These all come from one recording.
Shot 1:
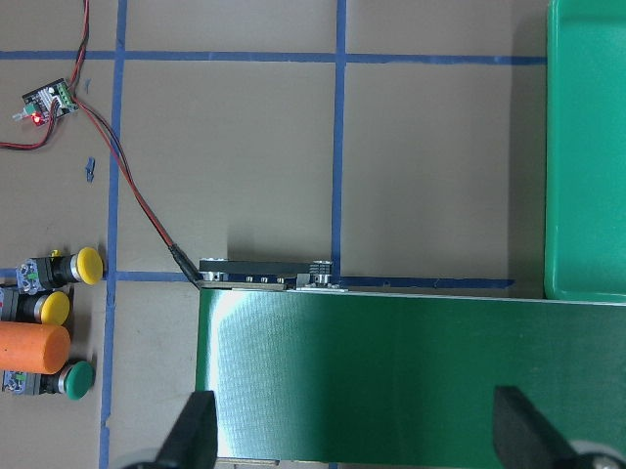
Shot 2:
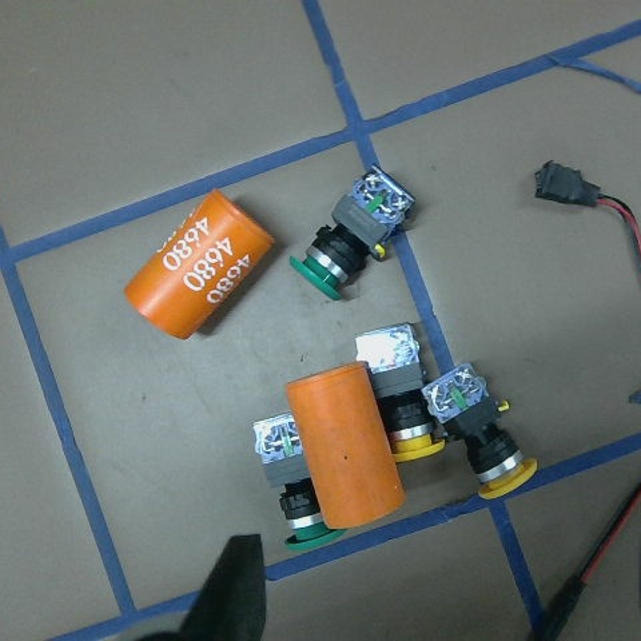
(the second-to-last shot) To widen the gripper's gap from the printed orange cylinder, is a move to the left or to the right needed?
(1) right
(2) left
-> (1) right
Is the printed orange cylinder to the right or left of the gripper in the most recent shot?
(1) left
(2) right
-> (1) left
